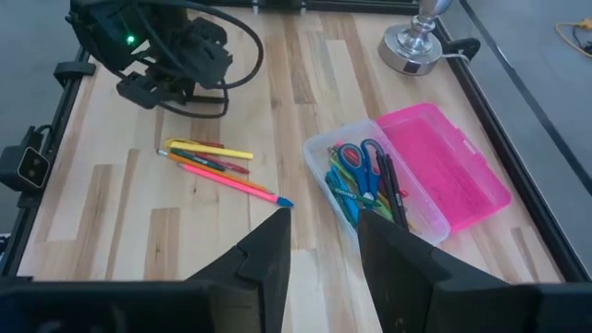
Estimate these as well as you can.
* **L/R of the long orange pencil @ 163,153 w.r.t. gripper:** Left.
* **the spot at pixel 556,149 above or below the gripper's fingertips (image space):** Above.
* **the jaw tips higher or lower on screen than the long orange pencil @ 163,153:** Lower.
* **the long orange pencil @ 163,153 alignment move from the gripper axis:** 8.4 inches to the left; 3.2 inches down.
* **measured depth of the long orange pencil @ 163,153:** 17.9 inches.
